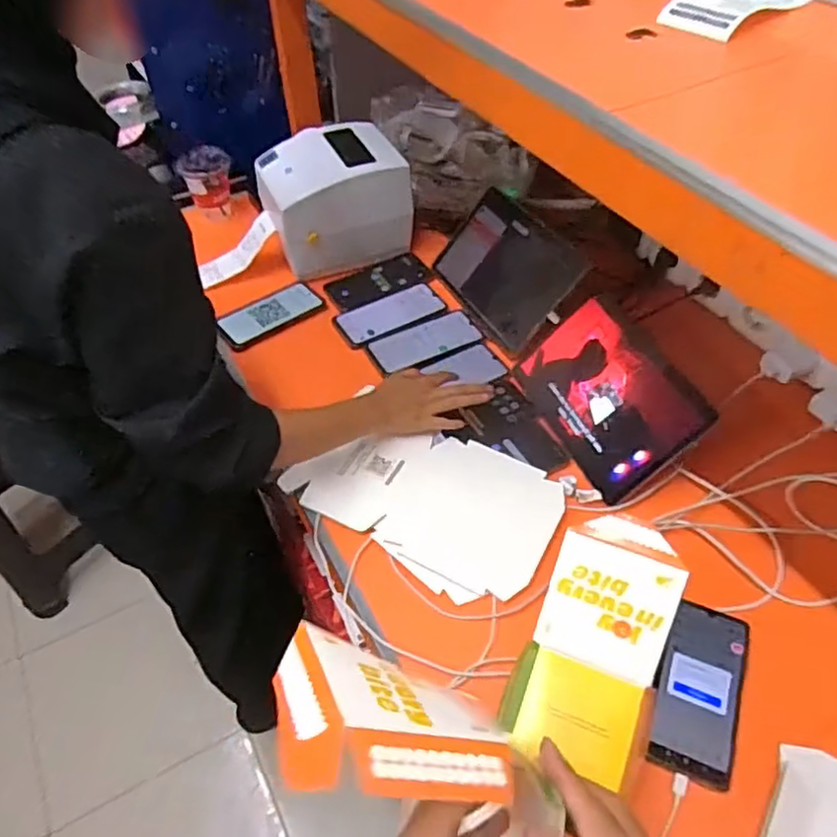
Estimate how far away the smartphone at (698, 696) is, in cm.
65.0
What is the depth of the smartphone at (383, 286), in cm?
111.6
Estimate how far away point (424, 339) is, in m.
0.995
